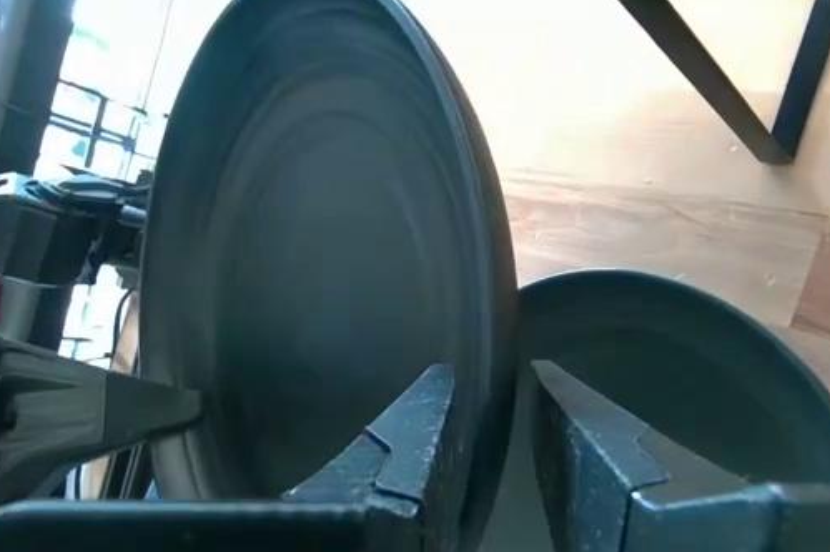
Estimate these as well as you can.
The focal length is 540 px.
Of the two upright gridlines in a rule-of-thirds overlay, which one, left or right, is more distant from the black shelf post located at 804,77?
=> left
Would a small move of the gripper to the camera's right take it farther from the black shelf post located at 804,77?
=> no
